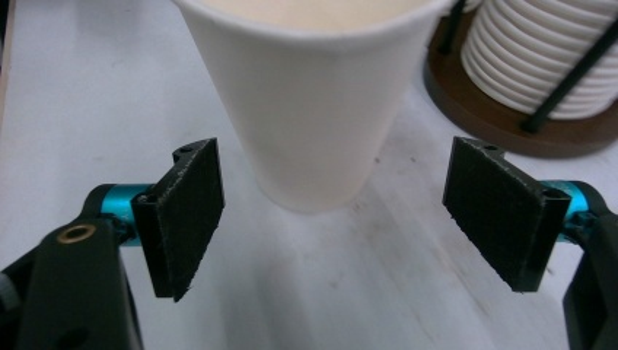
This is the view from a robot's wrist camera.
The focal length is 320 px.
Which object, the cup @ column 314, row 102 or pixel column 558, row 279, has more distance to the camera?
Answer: Pixel column 558, row 279 lies farther out.
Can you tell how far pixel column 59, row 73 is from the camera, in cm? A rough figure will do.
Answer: It's about 19 cm away.
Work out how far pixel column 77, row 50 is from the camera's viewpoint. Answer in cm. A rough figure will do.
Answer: Close to 20 cm.
